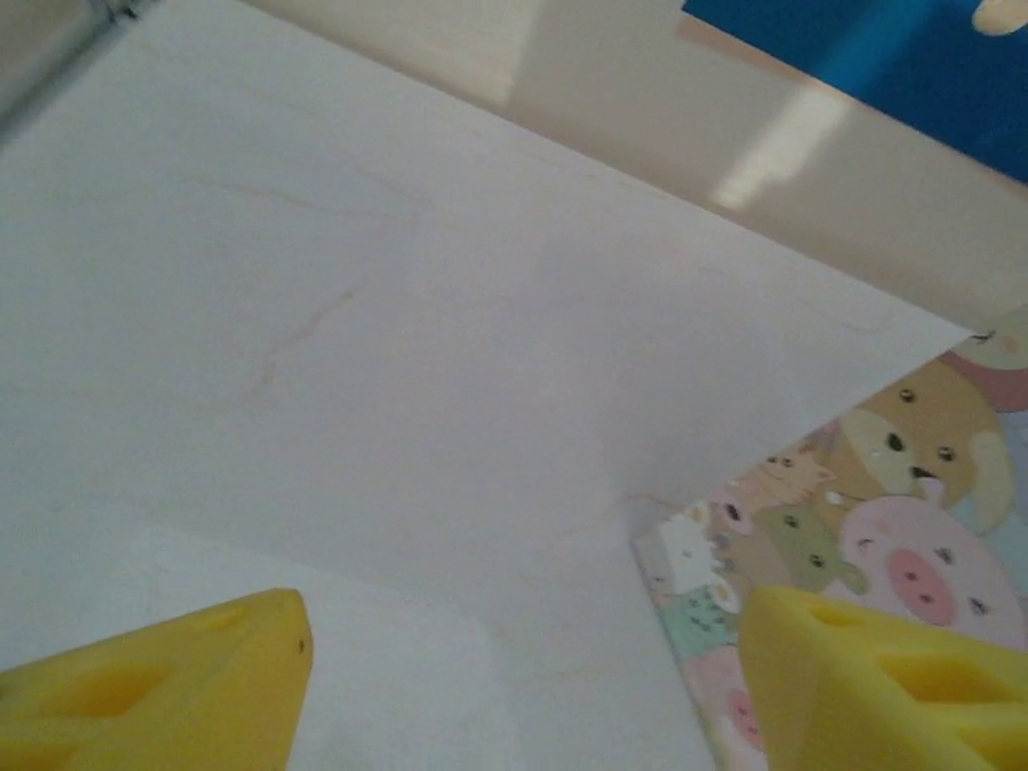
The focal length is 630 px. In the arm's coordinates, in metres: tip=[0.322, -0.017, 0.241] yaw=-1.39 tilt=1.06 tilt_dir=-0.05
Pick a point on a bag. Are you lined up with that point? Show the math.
Bag: at (876, 514)
Spot straight below the gripper: (336, 729)
Offset right in the picture ≈ 0.161 m
Offset up in the picture ≈ 0.060 m
Picture right, in the arm's axes = (cos(yaw), sin(yaw)) = (cos(-1.39), sin(-1.39)) = (0.180, -0.984)
Picture up, in the arm's axes = (-sin(yaw), cos(yaw)) = (0.984, 0.180)
Move = offset right × picture right + offset up × picture up = 0.161 × (0.180, -0.984) + 0.060 × (0.984, 0.180) = (0.088, -0.148) m
Goal = tip + move = (0.322, -0.017) + (0.088, -0.148) = (0.410, -0.165) m
Length of the move = √(0.088² + (-0.148)²) = 0.172 m
Lined up (within 0.02 m)? 0.172 ≥ 0.02, so no
